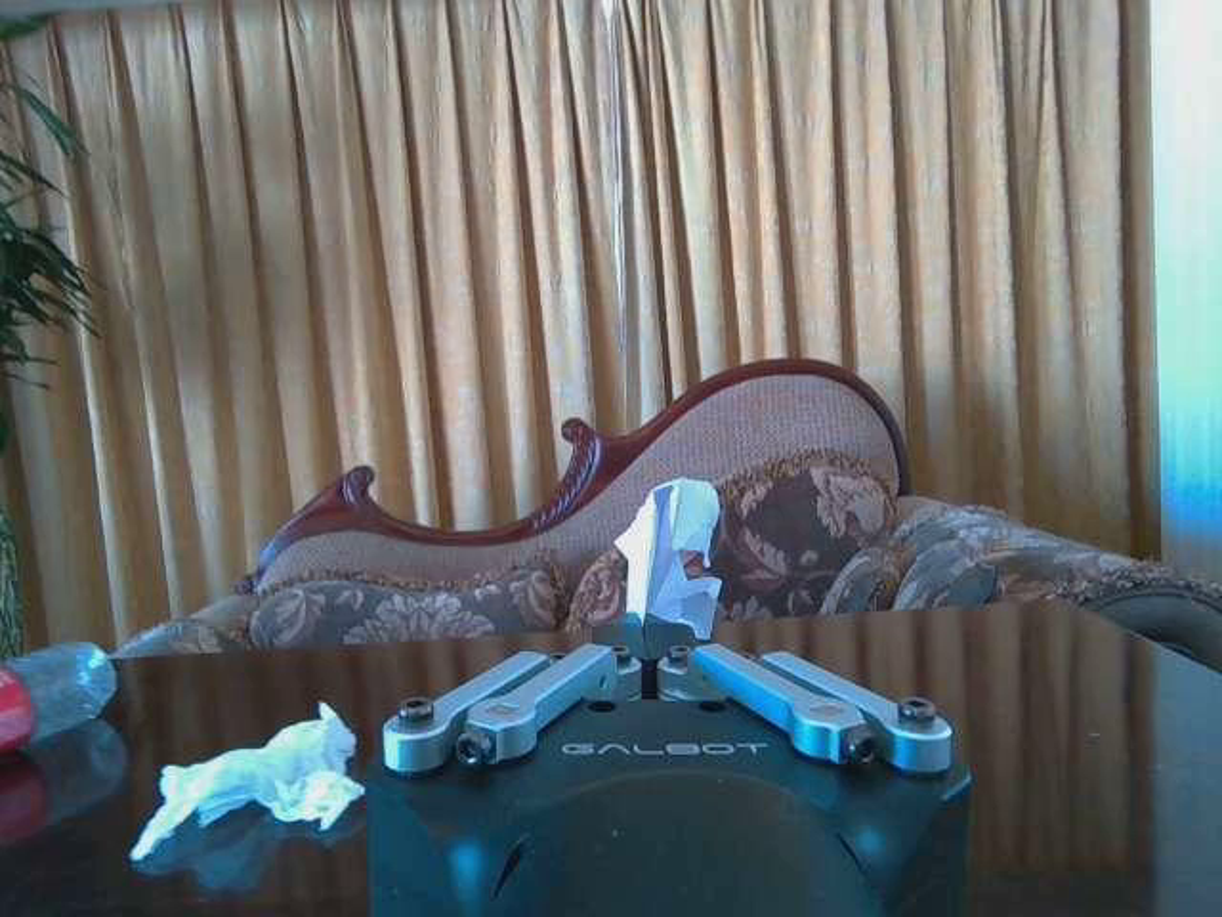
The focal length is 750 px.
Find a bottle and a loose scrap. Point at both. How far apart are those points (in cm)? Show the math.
Bottle: pixel (48, 694), depth: about 53.4 cm
Loose scrap: pixel (258, 784), depth: about 42.2 cm
Offset in the image plane: about 20.4 cm
Depth offset = 53.4 - 42.2 = 11.2 cm
Straight-line distance = sqrt(offset in the image plane^2 + depth offset^2) = sqrt(20.4^2 + 11.2^2) = 23.3 cm
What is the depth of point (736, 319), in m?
2.431
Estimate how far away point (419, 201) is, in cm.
237.8
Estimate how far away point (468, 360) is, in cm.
240.3
